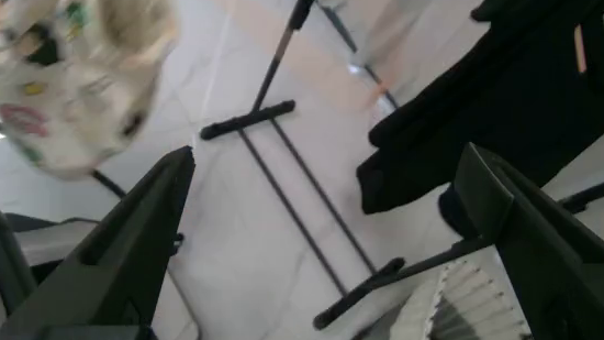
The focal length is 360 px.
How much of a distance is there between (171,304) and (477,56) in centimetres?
78.4

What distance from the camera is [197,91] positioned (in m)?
1.302

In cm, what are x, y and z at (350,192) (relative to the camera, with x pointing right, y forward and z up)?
(18.6, 134.9, -8.3)

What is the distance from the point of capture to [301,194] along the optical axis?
1.264 meters

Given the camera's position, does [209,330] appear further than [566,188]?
No

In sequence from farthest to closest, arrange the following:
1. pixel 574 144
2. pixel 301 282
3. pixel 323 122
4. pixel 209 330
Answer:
pixel 323 122 > pixel 301 282 > pixel 209 330 > pixel 574 144

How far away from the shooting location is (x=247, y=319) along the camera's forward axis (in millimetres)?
1009

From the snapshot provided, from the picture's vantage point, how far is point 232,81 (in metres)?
1.384

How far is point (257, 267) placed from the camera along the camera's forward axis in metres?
1.087

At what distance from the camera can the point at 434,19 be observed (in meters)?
1.419

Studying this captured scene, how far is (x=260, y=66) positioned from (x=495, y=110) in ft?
3.527

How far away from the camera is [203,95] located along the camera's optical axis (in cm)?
130.5

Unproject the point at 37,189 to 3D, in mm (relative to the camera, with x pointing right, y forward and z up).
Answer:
(-722, 948, -54)

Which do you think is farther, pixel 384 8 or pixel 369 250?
pixel 384 8

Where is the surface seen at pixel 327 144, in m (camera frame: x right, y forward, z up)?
(0.103, 1.416, 0.101)

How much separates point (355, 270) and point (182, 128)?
762 millimetres

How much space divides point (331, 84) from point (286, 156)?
473mm

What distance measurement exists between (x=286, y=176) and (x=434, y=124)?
65.6 centimetres

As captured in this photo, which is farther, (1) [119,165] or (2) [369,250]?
(2) [369,250]

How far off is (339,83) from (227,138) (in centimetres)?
62.7

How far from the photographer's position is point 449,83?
72.9 cm

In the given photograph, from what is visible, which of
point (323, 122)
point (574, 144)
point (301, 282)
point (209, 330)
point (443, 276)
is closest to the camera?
point (574, 144)

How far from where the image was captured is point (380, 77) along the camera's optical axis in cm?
167.8
